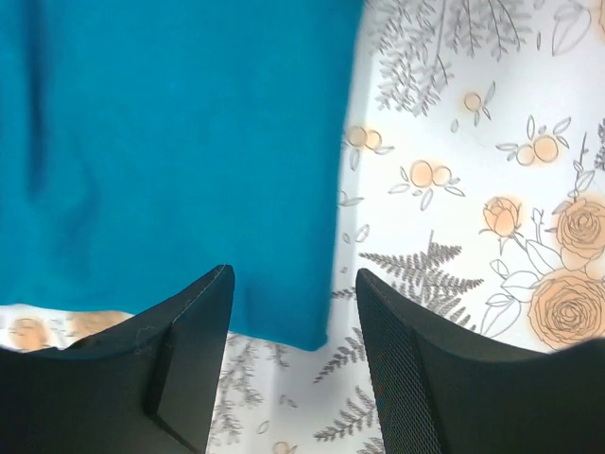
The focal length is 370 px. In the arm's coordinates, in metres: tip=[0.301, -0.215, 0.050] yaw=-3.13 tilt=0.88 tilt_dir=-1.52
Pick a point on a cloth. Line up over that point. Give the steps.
Cloth: pixel (171, 137)
Where the gripper would land: (295, 267)
Gap right in the image: about -0.058 m
Gap up in the image: about 0.062 m
Image right, in the arm's axes = (cos(yaw), sin(yaw)) = (cos(-3.13), sin(-3.13)) = (-1.000, -0.012)
Image up, in the arm's axes = (-sin(yaw), cos(yaw)) = (0.012, -1.000)
Move = gap right * image right + gap up * image up = -0.058 * (-1.000, -0.012) + 0.062 * (0.012, -1.000) = (0.059, -0.061) m
Goal = tip + move = (0.301, -0.215) + (0.059, -0.061) = (0.360, -0.276) m
Distance to move = sqrt(0.059^2 + (-0.061)^2) = 0.085 m
Already lined up (within 0.02 m)? 0.085 >= 0.02, so no
